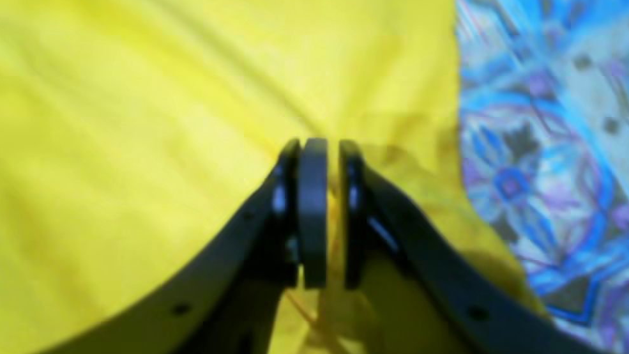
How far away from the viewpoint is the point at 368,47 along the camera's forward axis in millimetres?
172

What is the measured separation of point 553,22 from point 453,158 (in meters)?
0.084

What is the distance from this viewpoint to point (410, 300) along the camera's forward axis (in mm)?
69

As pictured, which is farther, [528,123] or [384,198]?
[528,123]

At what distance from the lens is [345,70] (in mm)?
171

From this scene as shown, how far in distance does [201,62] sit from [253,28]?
0.031m

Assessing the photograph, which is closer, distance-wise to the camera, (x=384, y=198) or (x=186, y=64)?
(x=384, y=198)

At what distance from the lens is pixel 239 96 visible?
174 mm

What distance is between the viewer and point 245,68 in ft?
0.577

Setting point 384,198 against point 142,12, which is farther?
point 142,12

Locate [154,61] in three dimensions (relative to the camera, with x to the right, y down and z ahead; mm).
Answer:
(-81, -58, 180)

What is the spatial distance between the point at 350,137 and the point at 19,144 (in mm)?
167

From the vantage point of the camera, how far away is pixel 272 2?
0.179m

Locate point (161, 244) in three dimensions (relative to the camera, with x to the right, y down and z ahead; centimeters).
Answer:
(-7.3, 3.2, 16.9)

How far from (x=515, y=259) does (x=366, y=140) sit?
8.6cm

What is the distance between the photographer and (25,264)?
0.174 metres

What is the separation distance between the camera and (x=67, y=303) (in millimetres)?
170

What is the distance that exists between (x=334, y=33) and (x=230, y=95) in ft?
0.197

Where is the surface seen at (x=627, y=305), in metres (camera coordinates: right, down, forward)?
(0.138, 0.056, 0.146)

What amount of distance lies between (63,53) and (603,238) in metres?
0.277

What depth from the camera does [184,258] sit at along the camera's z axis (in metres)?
0.167
